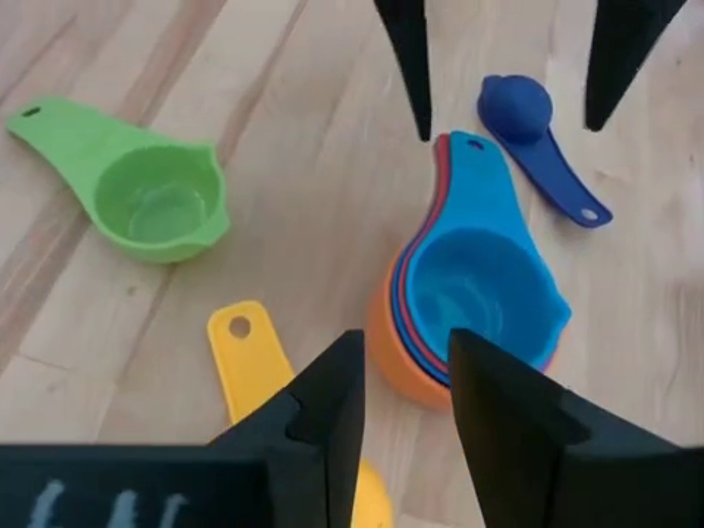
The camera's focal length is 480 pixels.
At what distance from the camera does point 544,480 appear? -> That's 6.1cm.
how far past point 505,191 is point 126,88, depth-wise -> 3.9cm, approximately.
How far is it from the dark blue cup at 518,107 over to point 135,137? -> About 23.5cm.
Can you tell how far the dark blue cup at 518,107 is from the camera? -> It's roughly 31.4cm from the lens.
